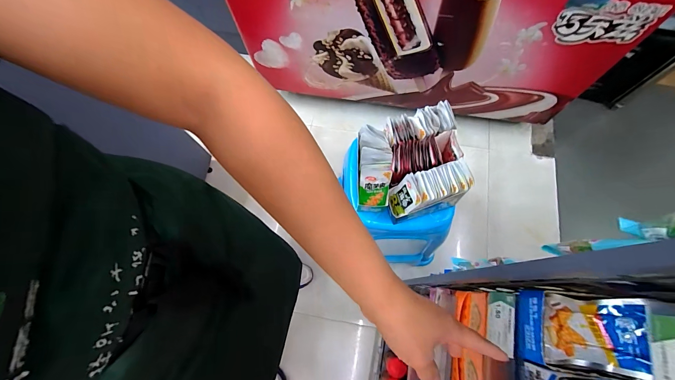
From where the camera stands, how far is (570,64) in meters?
0.935

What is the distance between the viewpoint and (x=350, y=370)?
1.094 metres

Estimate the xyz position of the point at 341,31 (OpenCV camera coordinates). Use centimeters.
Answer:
(1.2, -52.2, 98.1)

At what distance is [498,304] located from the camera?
0.382m

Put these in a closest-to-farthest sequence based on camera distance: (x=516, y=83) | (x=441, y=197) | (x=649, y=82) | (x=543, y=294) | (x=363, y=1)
(x=543, y=294)
(x=441, y=197)
(x=363, y=1)
(x=516, y=83)
(x=649, y=82)

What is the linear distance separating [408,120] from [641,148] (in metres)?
1.201

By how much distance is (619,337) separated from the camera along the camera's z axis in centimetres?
28.3

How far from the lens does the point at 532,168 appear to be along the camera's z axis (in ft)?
4.214

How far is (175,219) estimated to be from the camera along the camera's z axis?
0.373m

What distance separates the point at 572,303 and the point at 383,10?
0.867 m

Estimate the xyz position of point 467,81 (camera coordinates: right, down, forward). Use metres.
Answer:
(0.475, -0.394, 1.089)

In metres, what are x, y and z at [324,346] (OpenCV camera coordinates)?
(-0.048, 0.588, 1.119)

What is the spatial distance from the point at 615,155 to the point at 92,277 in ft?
5.710

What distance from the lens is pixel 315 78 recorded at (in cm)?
122.5

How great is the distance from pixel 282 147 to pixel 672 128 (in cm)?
170.1

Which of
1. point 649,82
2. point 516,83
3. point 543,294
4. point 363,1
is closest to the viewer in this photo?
point 543,294

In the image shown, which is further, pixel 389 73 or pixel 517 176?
pixel 517 176

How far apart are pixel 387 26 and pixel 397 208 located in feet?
1.950

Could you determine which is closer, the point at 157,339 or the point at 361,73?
the point at 157,339

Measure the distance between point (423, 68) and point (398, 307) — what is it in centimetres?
100.9

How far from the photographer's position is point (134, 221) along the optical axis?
0.953ft

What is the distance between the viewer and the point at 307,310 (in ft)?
3.731
